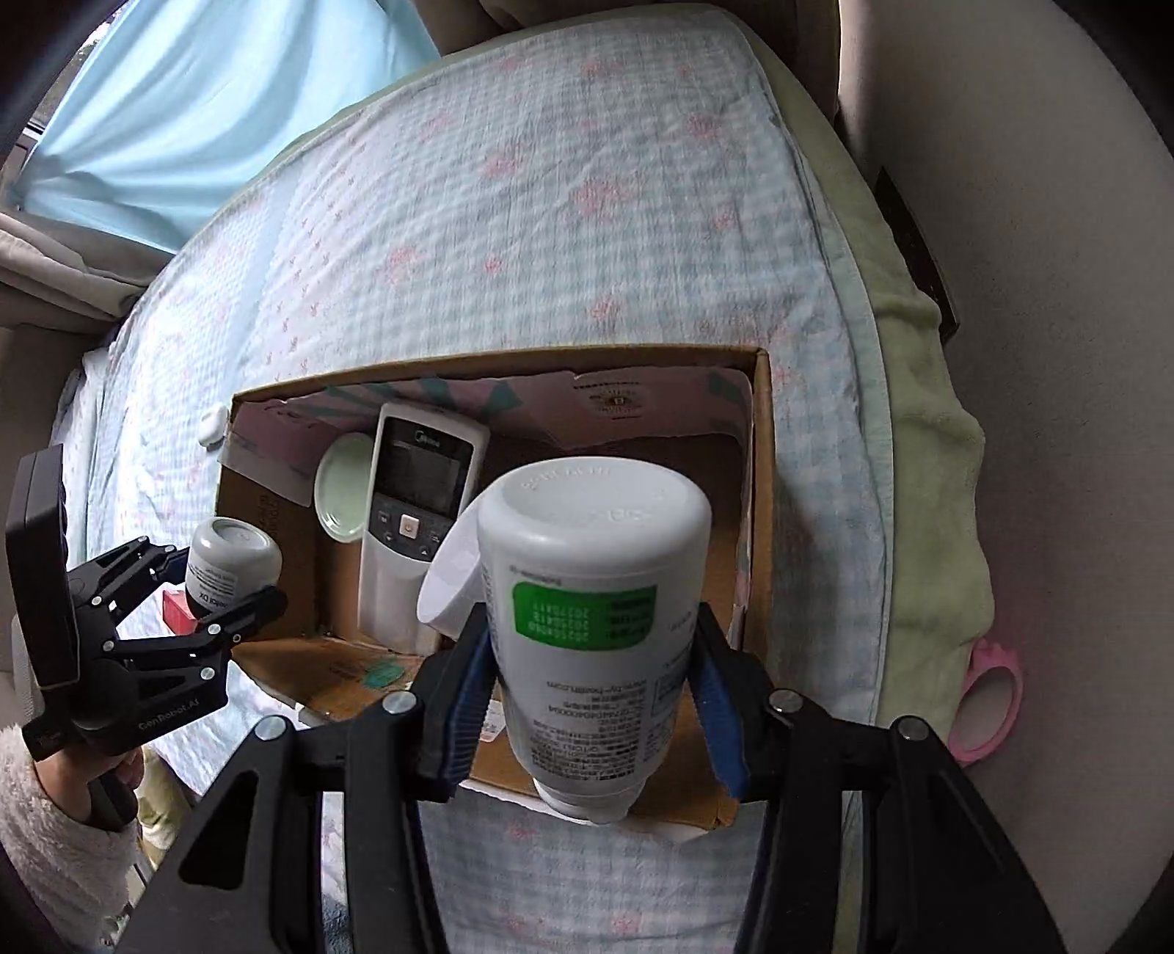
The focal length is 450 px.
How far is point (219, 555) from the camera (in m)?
0.165
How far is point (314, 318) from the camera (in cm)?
34.5
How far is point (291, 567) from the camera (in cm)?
27.9
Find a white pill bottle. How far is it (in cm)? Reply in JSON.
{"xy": [595, 624], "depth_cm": 7.7}
